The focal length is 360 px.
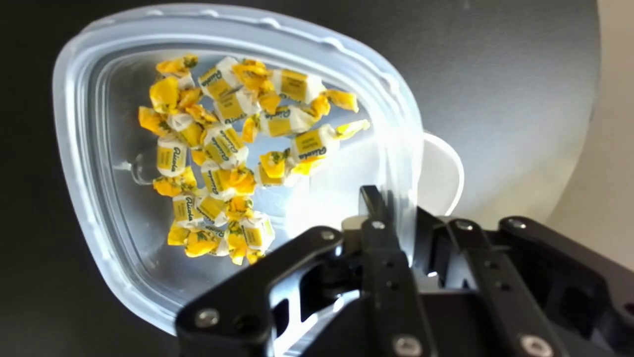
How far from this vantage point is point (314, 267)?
11.1 cm

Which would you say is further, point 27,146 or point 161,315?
point 27,146

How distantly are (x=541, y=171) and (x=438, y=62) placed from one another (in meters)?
0.244

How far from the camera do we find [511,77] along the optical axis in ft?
1.166

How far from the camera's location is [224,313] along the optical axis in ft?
0.283

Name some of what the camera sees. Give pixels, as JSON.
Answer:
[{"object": "clear bowl", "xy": [79, 163]}]

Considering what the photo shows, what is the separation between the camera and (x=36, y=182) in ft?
1.001

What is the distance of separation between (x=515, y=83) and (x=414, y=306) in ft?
1.156

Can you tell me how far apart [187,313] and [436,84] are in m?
0.316

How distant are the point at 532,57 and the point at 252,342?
373 mm

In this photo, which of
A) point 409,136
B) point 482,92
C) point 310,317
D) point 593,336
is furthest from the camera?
point 482,92

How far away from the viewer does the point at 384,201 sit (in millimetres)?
156

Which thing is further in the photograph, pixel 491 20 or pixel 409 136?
pixel 491 20

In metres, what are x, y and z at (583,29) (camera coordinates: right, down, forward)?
(0.245, -0.139, 0.337)

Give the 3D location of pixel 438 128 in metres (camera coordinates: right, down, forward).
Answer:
(0.124, -0.053, 0.377)

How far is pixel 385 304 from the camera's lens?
3.18 inches

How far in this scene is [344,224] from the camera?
139 mm

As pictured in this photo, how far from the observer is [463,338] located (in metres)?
0.081
